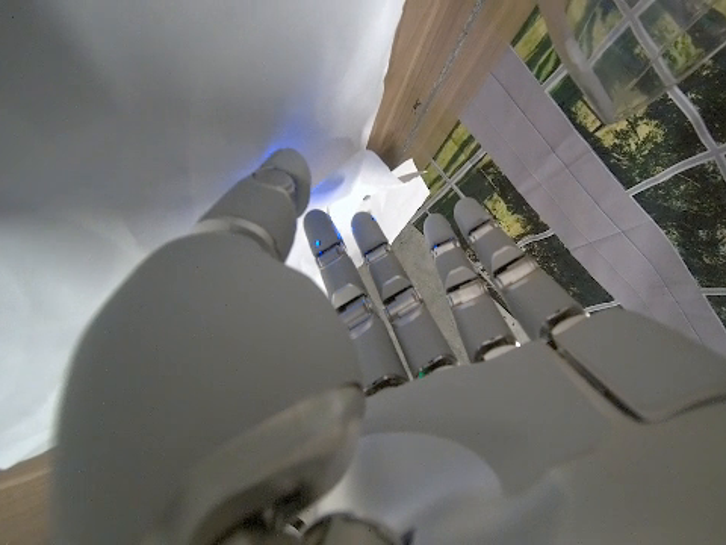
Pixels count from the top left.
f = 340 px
Input: Straight-line distance, the spot at [465, 97] to the spot at [397, 135]? (Unit: cm) Reply in plain English.
Output: Straight-line distance, the spot at [465, 97] to the spot at [397, 135]: 26.6 cm.
Input: Of the spot at [397, 135] and the spot at [519, 73], which one is farther from the camera? Use a full sentence.
Output: Of the spot at [519, 73] and the spot at [397, 135], the one with the larger depth is the spot at [519, 73].
Input: How much further from the camera does the spot at [477, 114] appear to be than the spot at [465, 97]? (Unit: cm) Use a full sentence.
Output: The range offset of the spot at [477, 114] beyond the spot at [465, 97] is 8.5 cm.
Input: What's the depth to the spot at [138, 383]? (Unit: cm) Use a full sentence.
Output: The range from the camera to the spot at [138, 383] is 4.8 cm.
